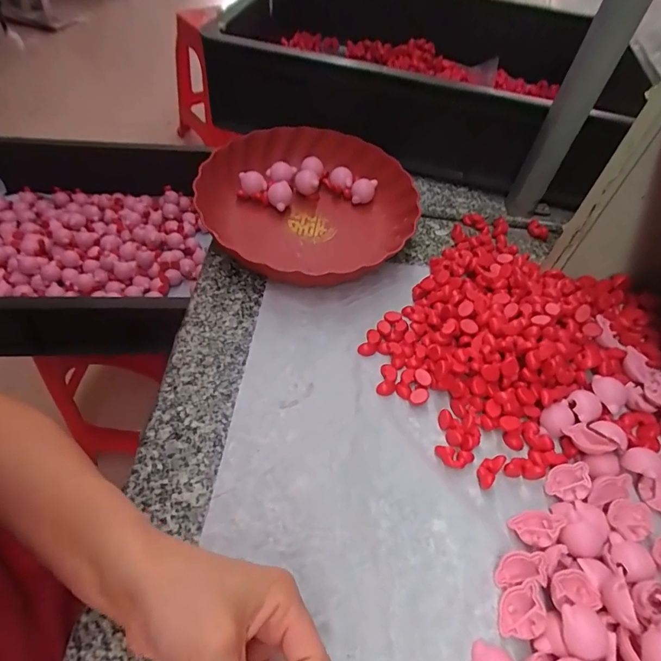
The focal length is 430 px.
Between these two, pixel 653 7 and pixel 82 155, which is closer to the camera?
pixel 653 7

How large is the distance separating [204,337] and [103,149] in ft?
2.150

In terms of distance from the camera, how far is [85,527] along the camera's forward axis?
239 millimetres

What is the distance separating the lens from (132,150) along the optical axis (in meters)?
0.835

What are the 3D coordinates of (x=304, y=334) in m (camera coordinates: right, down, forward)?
(-0.025, 0.003, 0.418)

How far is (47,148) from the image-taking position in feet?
2.815

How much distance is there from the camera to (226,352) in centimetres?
39.6

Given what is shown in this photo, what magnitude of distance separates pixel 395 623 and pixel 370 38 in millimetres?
953

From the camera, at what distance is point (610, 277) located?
18.34 inches

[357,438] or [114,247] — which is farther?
[114,247]

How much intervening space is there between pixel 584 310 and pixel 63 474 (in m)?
0.442

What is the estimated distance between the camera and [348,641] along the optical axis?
270 millimetres

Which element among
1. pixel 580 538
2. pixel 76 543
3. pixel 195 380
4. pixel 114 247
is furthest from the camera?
pixel 114 247

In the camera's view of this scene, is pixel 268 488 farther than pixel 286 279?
No

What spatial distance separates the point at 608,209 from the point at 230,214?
389 mm

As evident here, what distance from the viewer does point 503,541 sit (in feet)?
1.040

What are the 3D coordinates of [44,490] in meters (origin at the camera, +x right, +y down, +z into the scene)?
(-0.173, 0.097, 0.259)

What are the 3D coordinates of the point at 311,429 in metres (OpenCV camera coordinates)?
(-0.016, 0.082, 0.355)

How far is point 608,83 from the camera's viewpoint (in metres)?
0.439

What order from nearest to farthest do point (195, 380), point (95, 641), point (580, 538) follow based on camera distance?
point (95, 641), point (580, 538), point (195, 380)

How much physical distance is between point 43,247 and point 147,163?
0.864ft

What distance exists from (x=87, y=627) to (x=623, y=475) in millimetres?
388

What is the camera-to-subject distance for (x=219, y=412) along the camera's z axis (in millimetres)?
359
